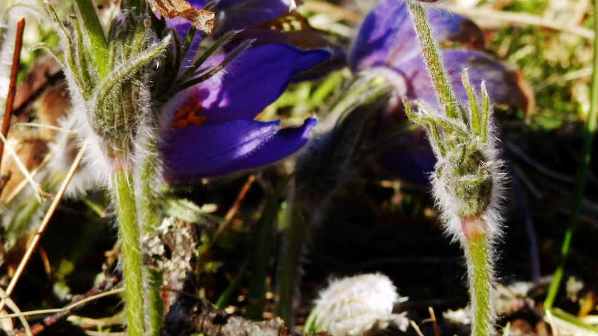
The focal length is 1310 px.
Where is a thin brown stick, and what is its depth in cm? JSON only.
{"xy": [1, 141], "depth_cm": 24.7}
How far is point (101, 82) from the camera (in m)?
0.208
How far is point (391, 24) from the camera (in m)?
0.266
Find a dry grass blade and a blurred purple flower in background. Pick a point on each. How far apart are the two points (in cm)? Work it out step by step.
Dry grass blade: at (34, 240), depth ≈ 24.6 cm
Blurred purple flower in background: at (412, 77), depth ≈ 26.0 cm
Offset in the image plane ≈ 7.9 cm
Depth offset = 26.0 - 24.6 = 1.4 cm
Total distance = sqrt(offset in the image plane^2 + depth offset^2) = sqrt(7.9^2 + 1.4^2) = 8.0 cm
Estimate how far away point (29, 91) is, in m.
0.275
